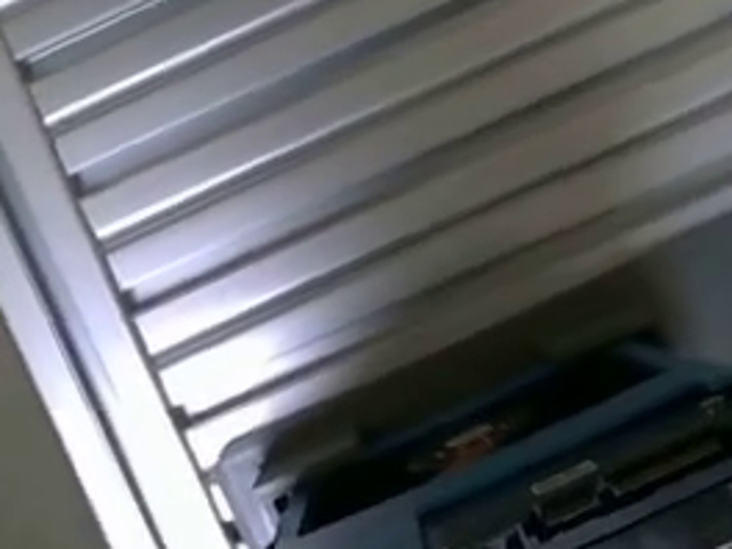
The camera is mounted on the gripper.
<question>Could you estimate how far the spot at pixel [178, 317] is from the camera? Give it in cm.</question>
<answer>34.4 cm</answer>
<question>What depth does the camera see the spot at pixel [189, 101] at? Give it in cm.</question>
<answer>34.3 cm</answer>
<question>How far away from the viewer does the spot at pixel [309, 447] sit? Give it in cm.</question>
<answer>33.6 cm</answer>
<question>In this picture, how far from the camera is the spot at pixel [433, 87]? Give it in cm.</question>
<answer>34.2 cm</answer>
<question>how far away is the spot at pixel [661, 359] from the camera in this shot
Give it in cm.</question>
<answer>25.8 cm</answer>
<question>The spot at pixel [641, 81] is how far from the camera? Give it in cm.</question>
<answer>34.4 cm</answer>
